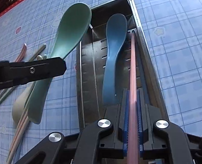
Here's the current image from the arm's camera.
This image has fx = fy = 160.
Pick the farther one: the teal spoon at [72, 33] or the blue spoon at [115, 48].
the blue spoon
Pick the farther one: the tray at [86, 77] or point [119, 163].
the tray at [86, 77]
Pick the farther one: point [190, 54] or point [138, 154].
point [190, 54]
